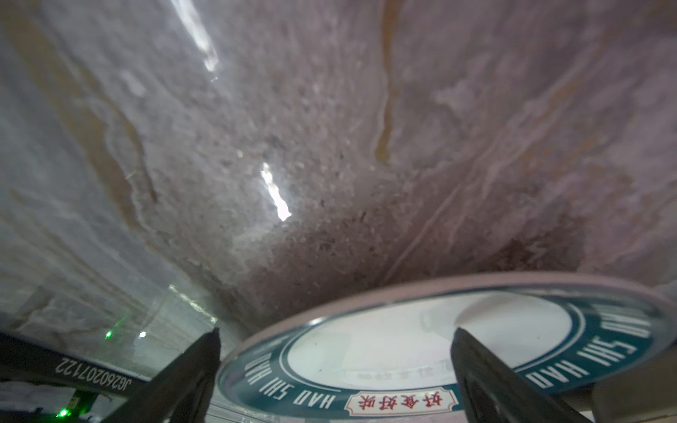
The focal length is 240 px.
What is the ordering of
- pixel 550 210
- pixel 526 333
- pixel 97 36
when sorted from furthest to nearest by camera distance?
1. pixel 526 333
2. pixel 550 210
3. pixel 97 36

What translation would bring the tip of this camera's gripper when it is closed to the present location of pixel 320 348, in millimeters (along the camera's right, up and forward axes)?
(-7, -11, 18)

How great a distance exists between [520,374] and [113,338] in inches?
8.49

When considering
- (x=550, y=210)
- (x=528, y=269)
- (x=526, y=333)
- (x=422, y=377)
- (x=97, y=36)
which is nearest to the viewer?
(x=97, y=36)

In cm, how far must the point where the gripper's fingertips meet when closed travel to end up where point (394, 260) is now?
4.3

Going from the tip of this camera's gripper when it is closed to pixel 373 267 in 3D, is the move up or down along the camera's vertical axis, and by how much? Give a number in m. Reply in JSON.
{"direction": "up", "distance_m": 0.032}

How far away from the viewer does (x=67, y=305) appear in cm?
8.8

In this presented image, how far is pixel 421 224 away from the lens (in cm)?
6.7

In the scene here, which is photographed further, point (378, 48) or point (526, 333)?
point (526, 333)

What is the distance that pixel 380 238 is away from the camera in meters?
0.070

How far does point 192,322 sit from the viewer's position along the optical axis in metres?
0.101

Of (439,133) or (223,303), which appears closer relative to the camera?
(439,133)

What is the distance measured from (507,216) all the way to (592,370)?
0.374 feet

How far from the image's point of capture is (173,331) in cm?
10.6

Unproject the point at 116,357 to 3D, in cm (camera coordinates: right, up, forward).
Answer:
(-11.6, -7.4, 12.6)

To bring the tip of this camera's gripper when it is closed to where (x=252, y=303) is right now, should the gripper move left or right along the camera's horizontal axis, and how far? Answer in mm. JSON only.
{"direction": "left", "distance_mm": 32}

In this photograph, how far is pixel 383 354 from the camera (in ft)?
0.415

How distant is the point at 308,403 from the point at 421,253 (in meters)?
0.136

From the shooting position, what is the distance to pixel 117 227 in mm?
62

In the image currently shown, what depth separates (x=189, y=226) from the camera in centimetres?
6.3

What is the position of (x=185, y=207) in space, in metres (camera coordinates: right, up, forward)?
(-0.037, 0.000, 0.059)

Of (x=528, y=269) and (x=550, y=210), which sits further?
(x=528, y=269)

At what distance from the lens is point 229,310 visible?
95 mm

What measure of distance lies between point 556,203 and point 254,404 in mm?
159

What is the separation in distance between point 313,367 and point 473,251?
102 mm

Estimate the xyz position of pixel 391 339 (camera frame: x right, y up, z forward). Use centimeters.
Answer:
(2.7, -5.9, 11.3)

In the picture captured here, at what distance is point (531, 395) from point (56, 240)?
0.437 feet
